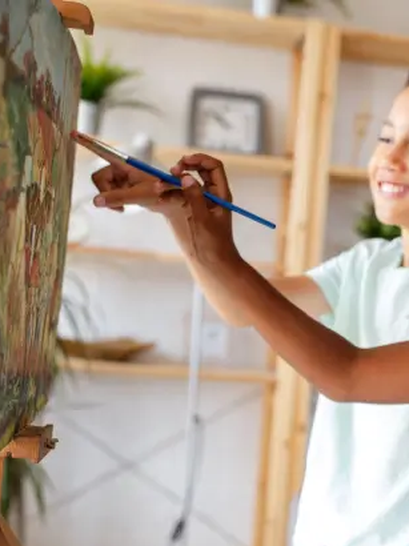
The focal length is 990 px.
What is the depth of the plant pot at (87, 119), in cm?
297.5
